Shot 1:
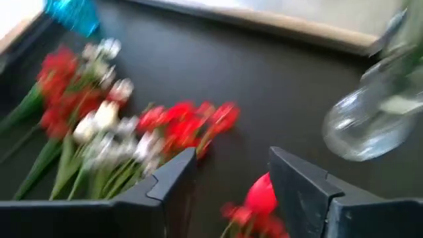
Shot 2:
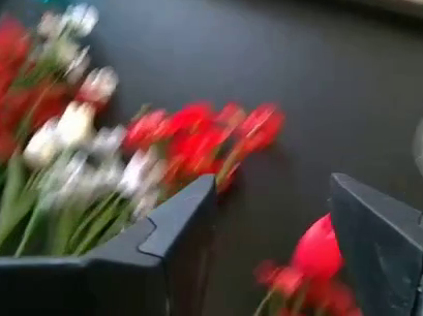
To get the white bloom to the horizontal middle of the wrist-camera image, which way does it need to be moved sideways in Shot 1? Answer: right
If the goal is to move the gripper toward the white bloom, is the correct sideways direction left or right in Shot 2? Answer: left
